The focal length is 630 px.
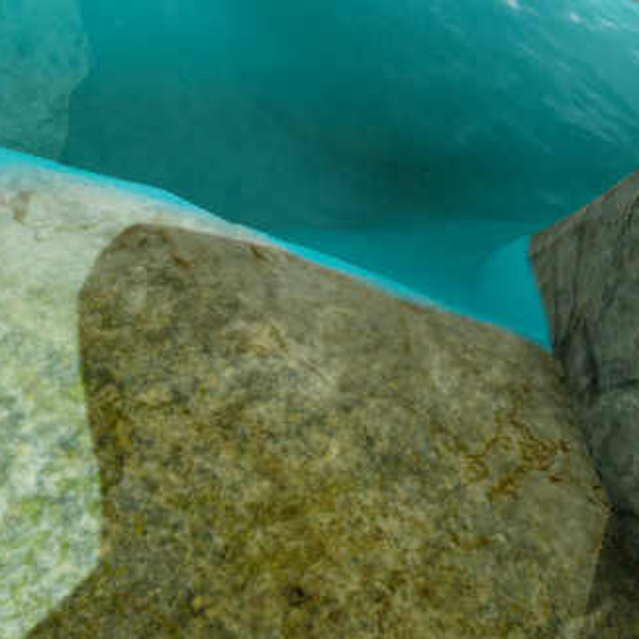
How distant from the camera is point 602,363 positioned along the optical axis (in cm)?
657

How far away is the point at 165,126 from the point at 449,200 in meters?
7.24

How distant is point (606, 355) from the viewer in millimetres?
6517

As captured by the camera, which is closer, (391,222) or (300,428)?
(300,428)

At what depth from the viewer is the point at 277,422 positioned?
5.66 metres

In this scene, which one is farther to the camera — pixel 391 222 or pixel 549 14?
pixel 549 14

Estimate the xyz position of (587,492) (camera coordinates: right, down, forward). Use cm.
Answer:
(267, 171, 630)

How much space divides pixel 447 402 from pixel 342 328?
4.31 ft

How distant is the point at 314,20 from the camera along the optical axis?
1532 centimetres

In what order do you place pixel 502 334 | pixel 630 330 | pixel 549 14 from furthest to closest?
1. pixel 549 14
2. pixel 502 334
3. pixel 630 330

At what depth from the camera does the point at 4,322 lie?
5423 mm

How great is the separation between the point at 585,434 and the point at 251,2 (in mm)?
13173

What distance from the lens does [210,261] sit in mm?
6525

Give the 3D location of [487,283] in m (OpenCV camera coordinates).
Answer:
(2.64, -0.59, 9.74)

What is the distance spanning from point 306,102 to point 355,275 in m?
9.98

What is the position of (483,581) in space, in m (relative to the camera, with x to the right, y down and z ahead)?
(1.40, 2.20, 5.44)

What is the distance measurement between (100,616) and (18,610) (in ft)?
1.71

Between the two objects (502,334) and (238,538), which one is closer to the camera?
(238,538)

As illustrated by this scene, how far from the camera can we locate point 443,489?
5.82m

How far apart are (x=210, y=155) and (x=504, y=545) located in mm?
12343

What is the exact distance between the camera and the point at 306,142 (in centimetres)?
1625

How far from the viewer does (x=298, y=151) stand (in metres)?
16.2

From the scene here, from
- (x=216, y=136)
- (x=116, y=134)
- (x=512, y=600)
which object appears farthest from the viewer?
(x=216, y=136)
